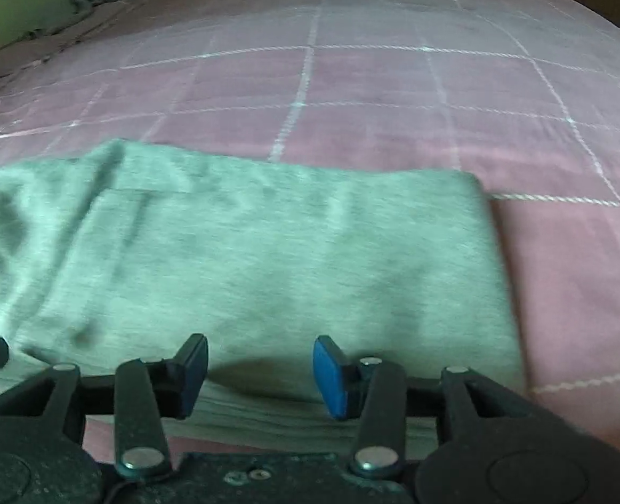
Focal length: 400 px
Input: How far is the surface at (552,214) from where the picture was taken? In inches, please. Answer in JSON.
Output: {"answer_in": 9.7}
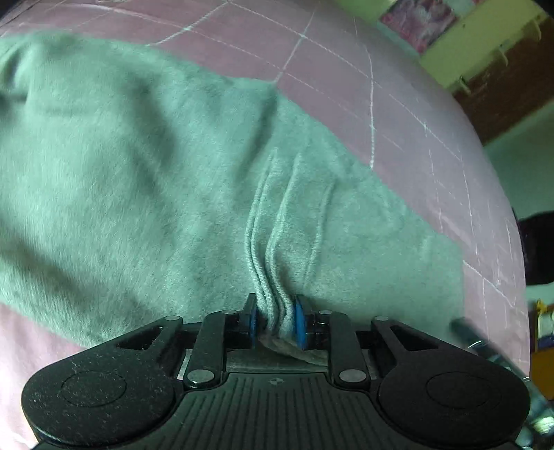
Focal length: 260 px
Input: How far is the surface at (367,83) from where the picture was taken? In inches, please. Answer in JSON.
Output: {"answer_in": 15.1}
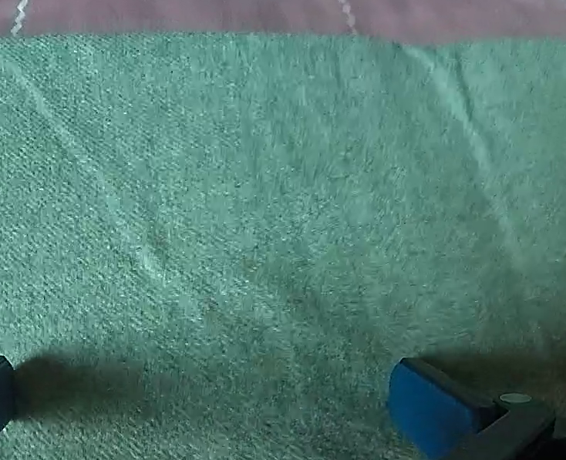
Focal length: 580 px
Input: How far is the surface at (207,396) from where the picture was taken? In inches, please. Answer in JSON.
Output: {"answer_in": 5.7}
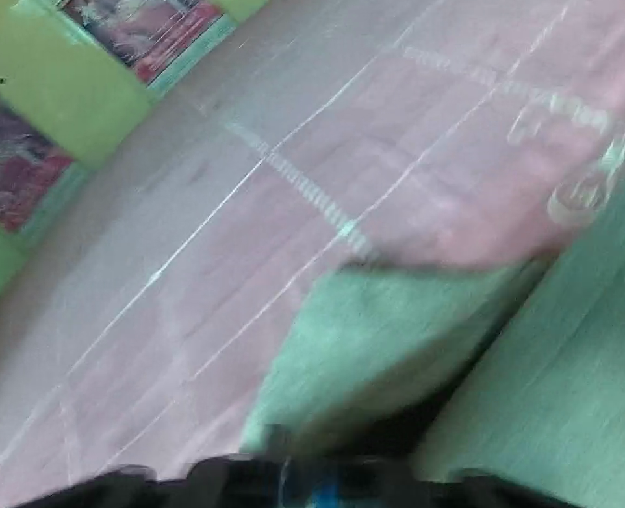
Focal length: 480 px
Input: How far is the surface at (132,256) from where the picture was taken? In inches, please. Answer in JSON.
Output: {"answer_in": 20.8}
